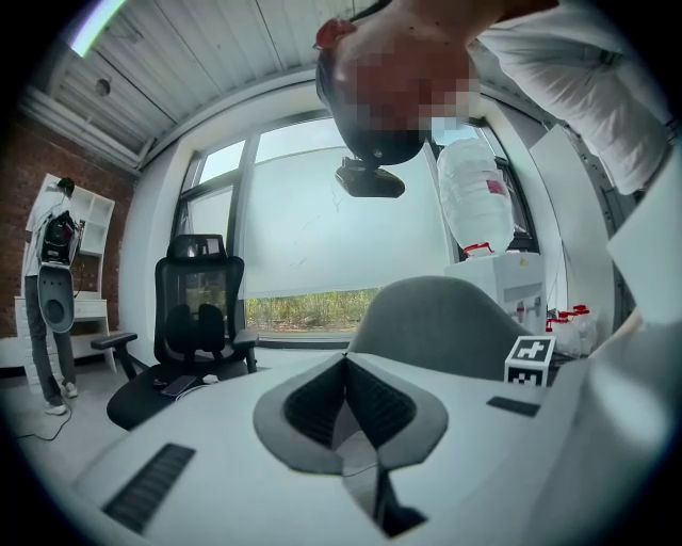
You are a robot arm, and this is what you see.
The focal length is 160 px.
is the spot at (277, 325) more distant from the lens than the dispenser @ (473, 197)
yep
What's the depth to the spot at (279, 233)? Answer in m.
1.177 m
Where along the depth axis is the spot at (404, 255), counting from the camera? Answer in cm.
107.7 cm
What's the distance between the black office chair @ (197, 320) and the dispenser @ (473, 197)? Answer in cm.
131.9 cm
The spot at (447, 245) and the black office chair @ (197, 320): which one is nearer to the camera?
the black office chair @ (197, 320)
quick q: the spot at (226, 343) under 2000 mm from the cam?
yep
